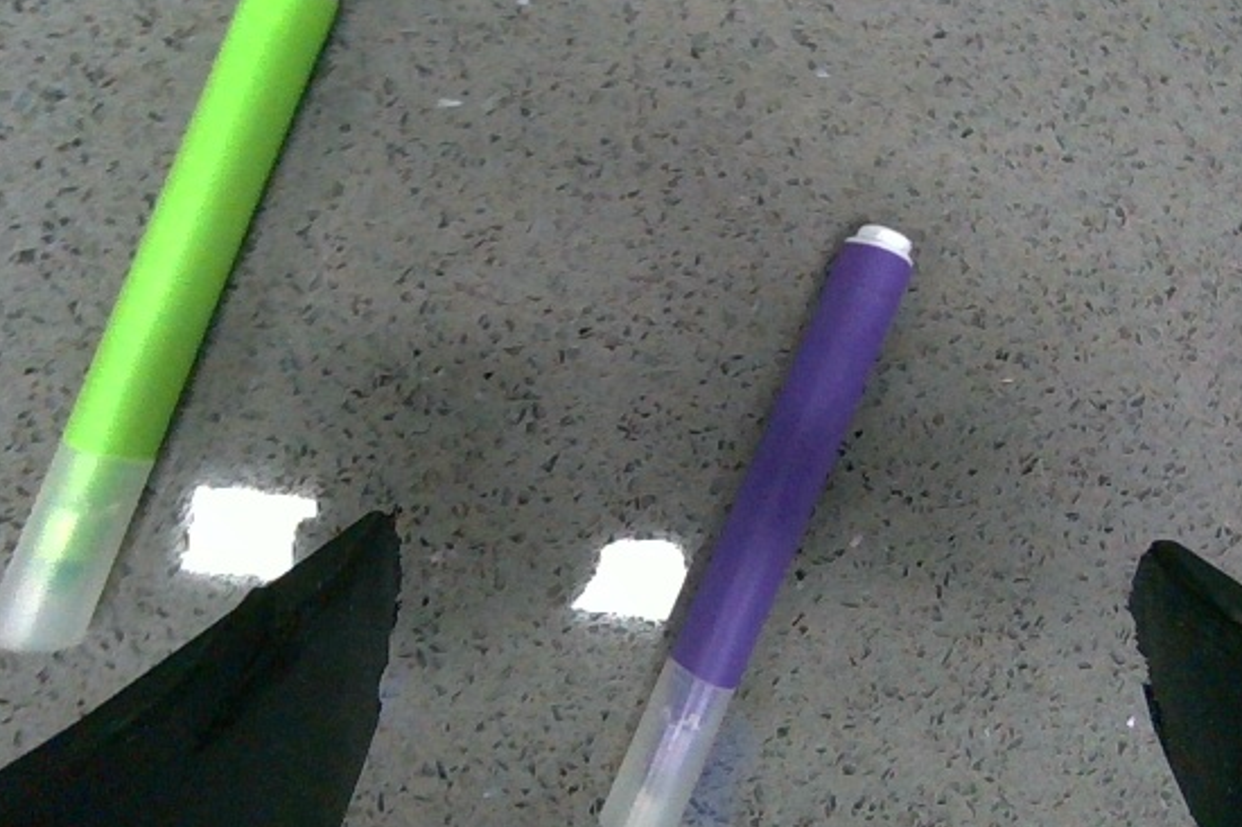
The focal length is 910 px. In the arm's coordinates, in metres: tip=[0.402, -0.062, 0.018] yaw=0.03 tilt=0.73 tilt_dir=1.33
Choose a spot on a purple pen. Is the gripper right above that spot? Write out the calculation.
Purple pen: at (766, 523)
Where the gripper would land: (626, 527)
Offset right in the image ≈ 0.026 m
Offset up in the image ≈ 0.001 m
Image right, in the arm's axes = (cos(yaw), sin(yaw)) = (cos(0.03), sin(0.03)) = (1.000, 0.030)
Image up, in the arm's axes = (-sin(yaw), cos(yaw)) = (-0.030, 1.000)
Move = offset right · image right + offset up · image up = 0.026 · (1.000, 0.030) + 0.001 · (-0.030, 1.000) = (0.026, 0.002) m
New position = tip + move = (0.402, -0.062) + (0.026, 0.002) = (0.428, -0.060) m
Distance to move = √(0.026² + 0.002²) = 0.026 m
Lined up (within 0.02 m)? 0.026 ≥ 0.02, so no
